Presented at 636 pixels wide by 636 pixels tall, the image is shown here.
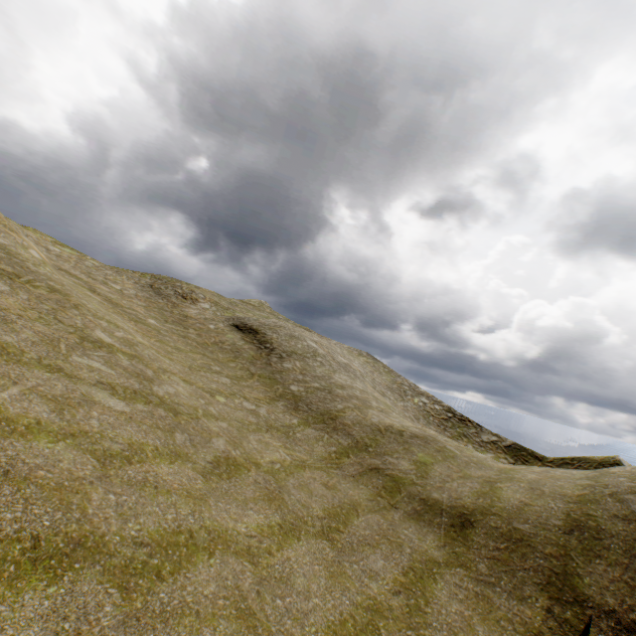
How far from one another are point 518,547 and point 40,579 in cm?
1303

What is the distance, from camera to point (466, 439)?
35.4 meters

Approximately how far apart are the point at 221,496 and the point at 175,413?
4012 millimetres

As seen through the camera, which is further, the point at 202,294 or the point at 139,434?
the point at 202,294

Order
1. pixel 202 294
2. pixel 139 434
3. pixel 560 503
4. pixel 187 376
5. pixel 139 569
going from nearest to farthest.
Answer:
pixel 139 569 → pixel 139 434 → pixel 560 503 → pixel 187 376 → pixel 202 294

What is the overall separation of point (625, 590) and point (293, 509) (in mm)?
9845

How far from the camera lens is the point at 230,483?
34.8 feet

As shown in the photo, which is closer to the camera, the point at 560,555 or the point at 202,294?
the point at 560,555

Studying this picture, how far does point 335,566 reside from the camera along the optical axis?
8961mm

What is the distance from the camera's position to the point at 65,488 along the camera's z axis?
6.64 m

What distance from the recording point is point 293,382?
912 inches

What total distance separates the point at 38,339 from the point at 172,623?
9.60 metres

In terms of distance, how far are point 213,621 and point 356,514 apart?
6.74 meters

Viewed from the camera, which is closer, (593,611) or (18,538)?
(18,538)

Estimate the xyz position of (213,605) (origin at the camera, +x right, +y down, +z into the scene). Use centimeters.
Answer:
(-210, 576, 637)

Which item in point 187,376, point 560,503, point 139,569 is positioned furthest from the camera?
point 187,376

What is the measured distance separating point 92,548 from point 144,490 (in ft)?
6.21

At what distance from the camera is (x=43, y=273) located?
50.5ft

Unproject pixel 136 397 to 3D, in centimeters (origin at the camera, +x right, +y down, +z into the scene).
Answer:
(-668, 291, 1171)

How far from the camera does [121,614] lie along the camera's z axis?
5.41m

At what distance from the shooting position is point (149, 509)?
7535 mm

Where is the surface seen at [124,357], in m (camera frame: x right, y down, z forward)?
(-8.30, 1.69, 13.66)

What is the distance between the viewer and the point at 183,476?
9297 millimetres
